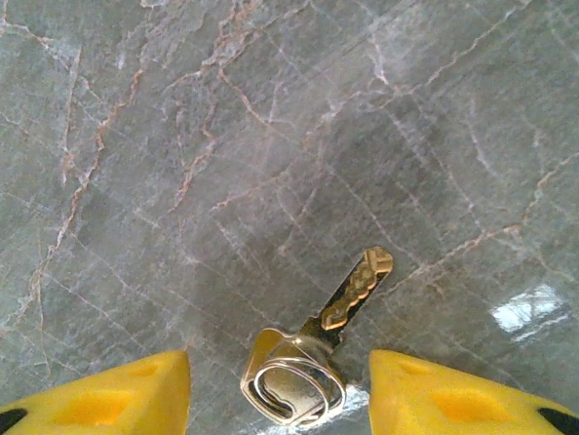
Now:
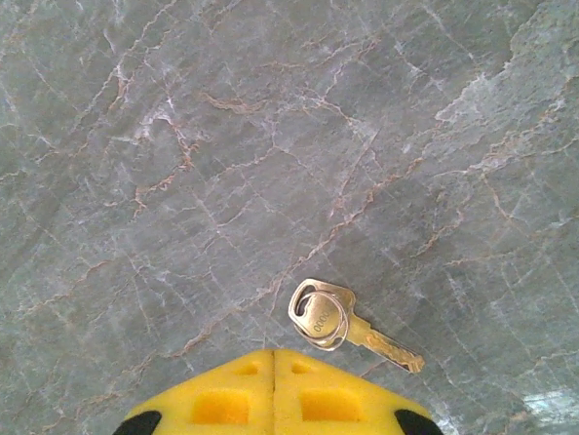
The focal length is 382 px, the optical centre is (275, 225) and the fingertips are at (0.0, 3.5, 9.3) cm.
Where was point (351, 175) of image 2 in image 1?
[69, 119]
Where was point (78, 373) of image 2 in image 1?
out of view
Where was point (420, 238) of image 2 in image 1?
[172, 183]
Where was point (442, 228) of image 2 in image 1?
[193, 162]
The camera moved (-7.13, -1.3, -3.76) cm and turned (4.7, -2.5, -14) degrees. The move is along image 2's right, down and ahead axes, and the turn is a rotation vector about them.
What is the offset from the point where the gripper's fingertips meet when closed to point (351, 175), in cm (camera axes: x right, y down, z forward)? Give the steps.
Match in image 1: (69, 119)
Lens distortion: small
Corrected for the turn = (69, 119) rotated by (-4.7, 2.5, 14) degrees = (121, 111)
Shift in x = 121 - 351 = -230 px
Pixels from centre = 121 - 275 = -154 px
Depth = (focal length × move right - pixels from centre × move ahead) / shift = (382 × (-7.13) - (-154) × (-3.76)) / (-230) = (-2723.66 - 579.04) / (-230) = -3302.7 / (-230) = 14.4 cm
Right of the camera = (x - centre x) × depth / focal length = (351 - 275) × 14.4 / 382 = 2.9 cm
Down from the camera = (y - centre y) × depth / focal length = (175 - 225) × 14.4 / 382 = -1.9 cm
From the fingertips = (right, down, depth) - fingertips = (2.9, -1.9, 14.4) - (0.0, 3.5, 9.3) = (2.9, -5.4, 5.1) cm
Is that point where the fingertips would close? no
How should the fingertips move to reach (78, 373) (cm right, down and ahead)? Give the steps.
Match in image 1: out of view, so can't triangulate
Depth by eye ≈ 18.8 cm
Right of the camera ≈ -9.8 cm
Down from the camera ≈ 7.4 cm
From the fingertips = (right, down, depth) - fingertips = (-9.8, 7.4, 18.8) - (0.0, 3.5, 9.3) = (-9.8, 3.9, 9.5) cm
Is that point where the fingertips would close? no
